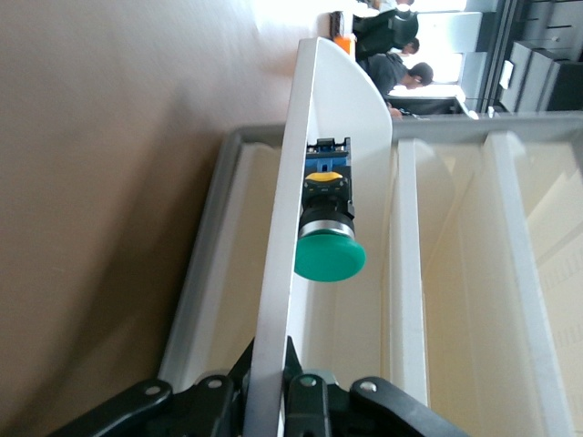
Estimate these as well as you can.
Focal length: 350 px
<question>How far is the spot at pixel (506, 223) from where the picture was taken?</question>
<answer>9.1 in, roughly.</answer>
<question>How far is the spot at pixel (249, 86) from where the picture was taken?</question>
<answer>14.3 in, roughly.</answer>
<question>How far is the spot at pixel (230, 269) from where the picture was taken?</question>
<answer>10.2 in, roughly.</answer>
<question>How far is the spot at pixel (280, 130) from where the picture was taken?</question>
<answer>11.6 in, roughly.</answer>
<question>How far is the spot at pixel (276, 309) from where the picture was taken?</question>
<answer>5.2 in, roughly.</answer>
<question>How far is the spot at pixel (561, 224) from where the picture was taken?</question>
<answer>10.4 in, roughly.</answer>
